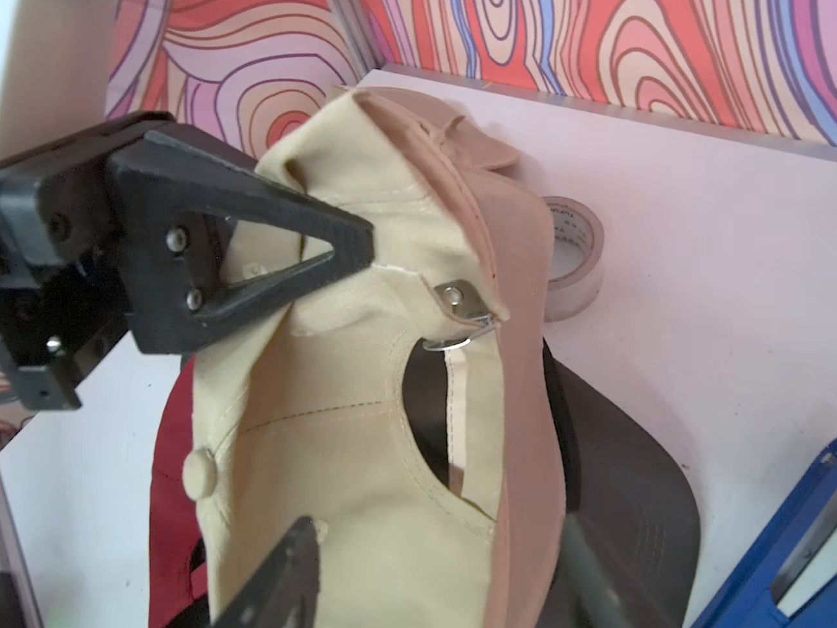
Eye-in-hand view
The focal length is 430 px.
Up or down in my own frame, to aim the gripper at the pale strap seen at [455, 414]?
down
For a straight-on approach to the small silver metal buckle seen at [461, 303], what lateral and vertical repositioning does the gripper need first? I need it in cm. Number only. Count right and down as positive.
0.5, -1.4
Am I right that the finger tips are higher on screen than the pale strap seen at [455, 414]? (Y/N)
N
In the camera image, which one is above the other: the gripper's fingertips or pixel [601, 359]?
pixel [601, 359]
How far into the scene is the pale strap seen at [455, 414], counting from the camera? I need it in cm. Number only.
18.4
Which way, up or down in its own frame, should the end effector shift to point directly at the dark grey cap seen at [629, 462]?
down
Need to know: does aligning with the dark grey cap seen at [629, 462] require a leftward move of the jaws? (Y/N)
N
